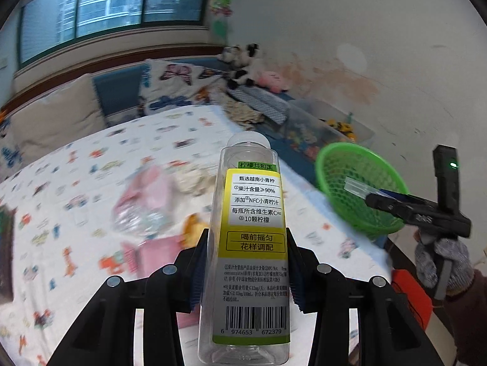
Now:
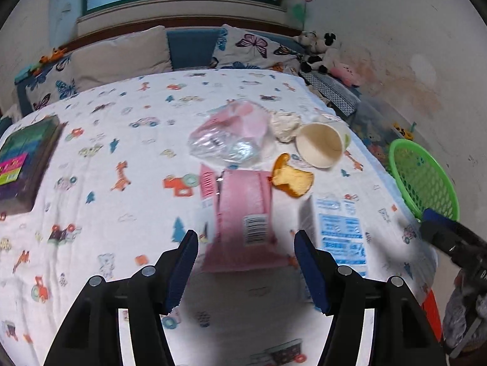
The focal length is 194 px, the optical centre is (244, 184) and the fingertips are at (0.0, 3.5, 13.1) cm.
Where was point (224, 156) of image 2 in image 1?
[141, 229]
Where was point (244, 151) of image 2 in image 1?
[156, 220]
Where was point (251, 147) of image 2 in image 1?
[161, 215]
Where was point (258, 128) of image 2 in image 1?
[163, 196]
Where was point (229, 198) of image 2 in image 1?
[148, 272]
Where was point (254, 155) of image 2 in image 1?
[166, 220]
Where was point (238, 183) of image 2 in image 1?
[153, 255]
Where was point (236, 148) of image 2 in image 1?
[149, 220]
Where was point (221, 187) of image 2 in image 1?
[141, 262]
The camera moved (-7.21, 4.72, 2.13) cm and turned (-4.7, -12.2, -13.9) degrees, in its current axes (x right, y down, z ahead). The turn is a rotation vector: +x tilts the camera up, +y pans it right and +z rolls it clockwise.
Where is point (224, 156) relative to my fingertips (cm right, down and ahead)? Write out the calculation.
In image 1: (141, 229)
Lens distortion: too large to triangulate
Estimated depth ≈ 24.2 cm
Right of the camera = (x − centre x) × depth / focal length = (224 − 244) × 24.2 / 194 = -2.5 cm
Down from the camera = (y − centre y) × depth / focal length = (156 − 184) × 24.2 / 194 = -3.5 cm
Offset = (right, down, depth) − fingertips = (-2.5, -3.5, 24.2) − (0.0, 3.5, 13.1) = (-2.5, -7.0, 11.1) cm
If I closed now, would that point be between the fingertips? no
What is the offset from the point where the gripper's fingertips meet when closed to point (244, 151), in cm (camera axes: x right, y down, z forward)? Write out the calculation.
In image 1: (156, 220)
Lens distortion: too large to triangulate
Estimated depth ≈ 24.0 cm
Right of the camera = (x − centre x) × depth / focal length = (244 − 244) × 24.0 / 194 = 0.0 cm
Down from the camera = (y − centre y) × depth / focal length = (151 − 184) × 24.0 / 194 = -4.1 cm
Offset = (right, down, depth) − fingertips = (0.0, -4.1, 24.0) − (0.0, 3.5, 13.1) = (0.0, -7.6, 10.9) cm
If I closed now, would that point be between the fingertips? no
